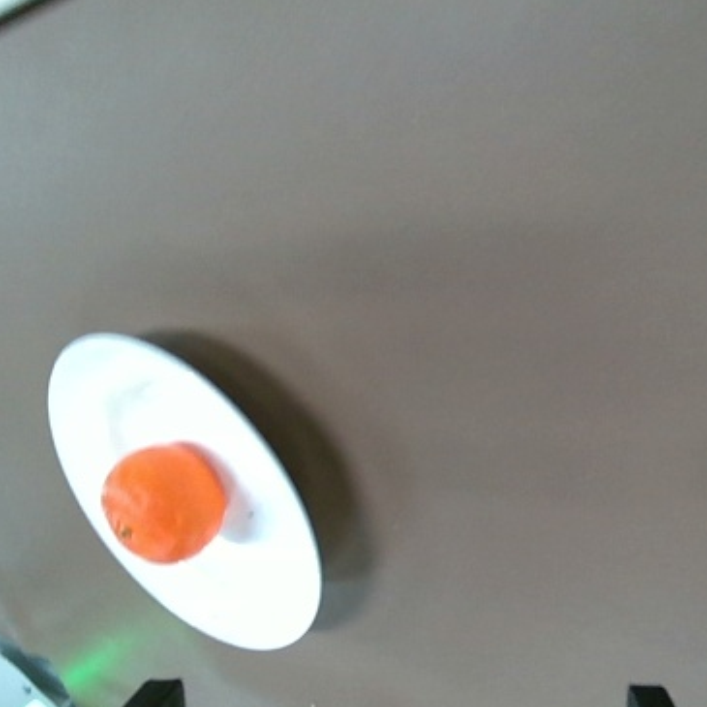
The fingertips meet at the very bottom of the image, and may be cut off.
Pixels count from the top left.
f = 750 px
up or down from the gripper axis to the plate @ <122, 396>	up
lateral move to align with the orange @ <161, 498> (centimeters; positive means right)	-16.4
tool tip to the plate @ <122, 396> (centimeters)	38.0
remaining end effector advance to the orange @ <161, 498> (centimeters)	28.0
